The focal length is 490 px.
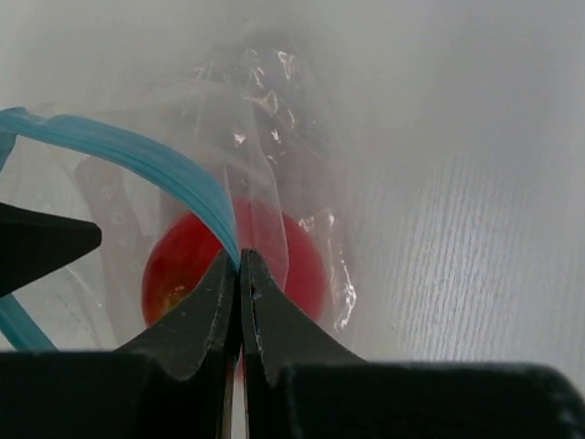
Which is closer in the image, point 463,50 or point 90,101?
point 463,50

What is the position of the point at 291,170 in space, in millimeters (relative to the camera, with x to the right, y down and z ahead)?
(-1, -26, 258)

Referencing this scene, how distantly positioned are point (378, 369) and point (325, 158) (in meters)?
0.226

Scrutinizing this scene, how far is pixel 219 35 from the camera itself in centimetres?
26.1

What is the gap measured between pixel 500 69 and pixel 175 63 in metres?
0.169

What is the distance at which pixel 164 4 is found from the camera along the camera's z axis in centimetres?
26.3

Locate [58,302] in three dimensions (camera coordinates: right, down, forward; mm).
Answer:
(-137, 48, 278)

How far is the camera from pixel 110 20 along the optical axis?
0.267 meters

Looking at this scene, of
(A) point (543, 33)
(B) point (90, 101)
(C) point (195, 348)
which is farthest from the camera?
(B) point (90, 101)

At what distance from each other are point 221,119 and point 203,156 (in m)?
0.023

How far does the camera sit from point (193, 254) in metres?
0.192

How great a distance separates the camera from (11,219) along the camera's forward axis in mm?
165

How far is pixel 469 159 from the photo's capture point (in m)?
0.250

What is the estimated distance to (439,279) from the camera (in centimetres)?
25.3

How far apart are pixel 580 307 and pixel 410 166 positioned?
0.340ft

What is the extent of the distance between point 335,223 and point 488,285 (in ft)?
0.263

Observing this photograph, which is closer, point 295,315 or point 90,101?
point 295,315

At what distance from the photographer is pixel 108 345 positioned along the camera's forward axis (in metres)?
0.276

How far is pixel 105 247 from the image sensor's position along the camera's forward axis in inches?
10.84

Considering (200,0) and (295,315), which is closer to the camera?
(295,315)

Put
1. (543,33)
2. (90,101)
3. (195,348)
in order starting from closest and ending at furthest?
(195,348) → (543,33) → (90,101)

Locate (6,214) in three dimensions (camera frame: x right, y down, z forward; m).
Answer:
(-0.101, -0.002, 0.165)

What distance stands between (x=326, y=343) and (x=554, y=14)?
0.235 meters
